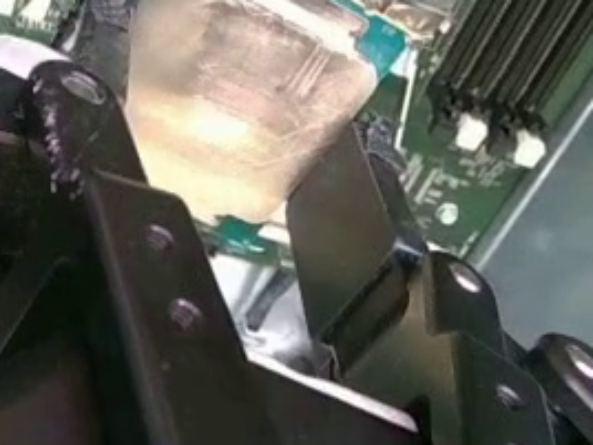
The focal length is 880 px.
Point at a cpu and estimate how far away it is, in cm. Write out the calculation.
Pixel: (246, 69)
Opposite edges: (131, 16), (329, 141)
Apparent size = sqrt((329 - 131)^2 + (141 - 16)^2) = 234 px
Physical size ≈ 4.1 cm
Distance from the camera = focal length * physical size / apparent size = 880 * 4.1 / 234 = 15.4 cm
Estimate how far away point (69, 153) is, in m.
0.100
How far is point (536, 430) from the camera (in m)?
0.091
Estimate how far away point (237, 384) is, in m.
0.075
